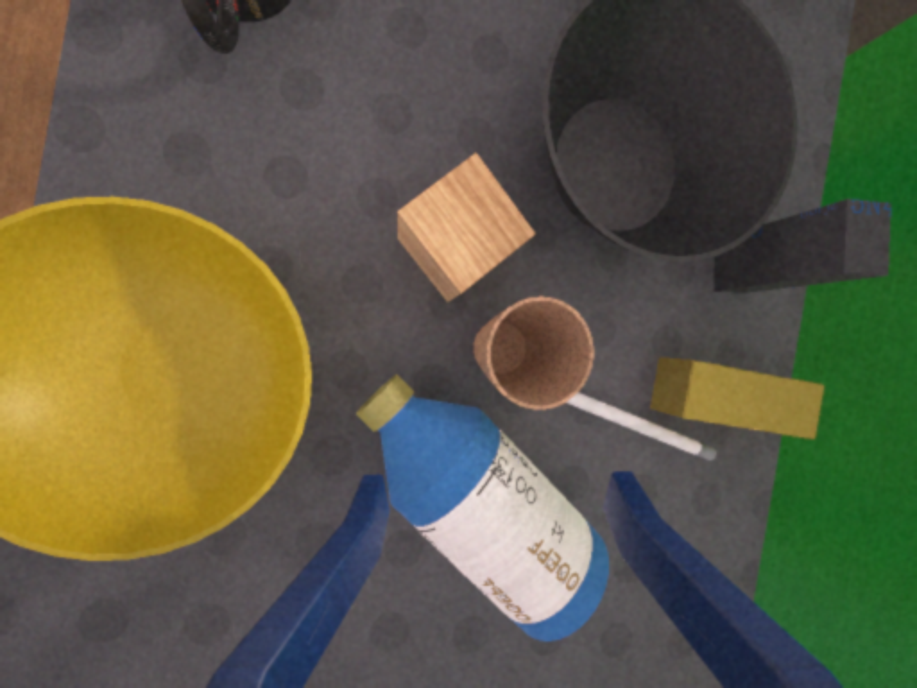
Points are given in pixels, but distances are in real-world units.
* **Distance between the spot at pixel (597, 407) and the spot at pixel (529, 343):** 2.6 in
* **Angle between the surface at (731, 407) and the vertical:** 90°
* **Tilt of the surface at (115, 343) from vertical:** 82°
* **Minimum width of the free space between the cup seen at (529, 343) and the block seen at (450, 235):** 0.8 in
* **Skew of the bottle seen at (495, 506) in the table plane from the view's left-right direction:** 47°
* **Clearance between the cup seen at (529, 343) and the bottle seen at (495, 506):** 0.6 in
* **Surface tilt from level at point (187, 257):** 49°
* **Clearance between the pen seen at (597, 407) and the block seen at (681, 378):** 0.4 in
